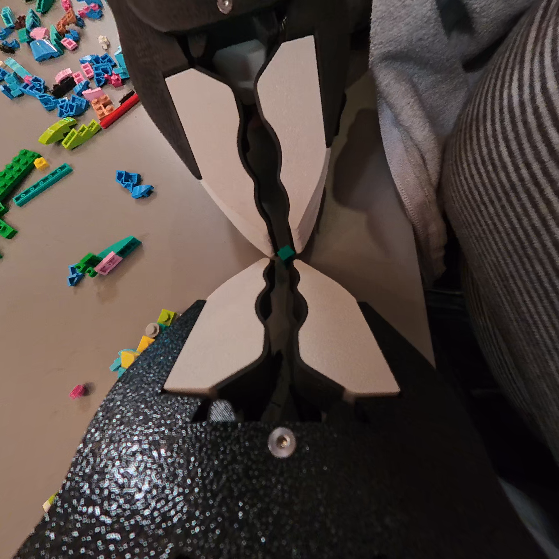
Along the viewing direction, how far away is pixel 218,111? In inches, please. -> 4.0 in
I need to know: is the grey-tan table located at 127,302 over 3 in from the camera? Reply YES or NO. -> YES
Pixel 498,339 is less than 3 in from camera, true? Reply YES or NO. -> NO
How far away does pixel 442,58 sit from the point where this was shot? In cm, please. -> 12.6 cm
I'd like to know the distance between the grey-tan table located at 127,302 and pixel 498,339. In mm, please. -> 236 mm
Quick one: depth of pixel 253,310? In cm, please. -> 9.0 cm
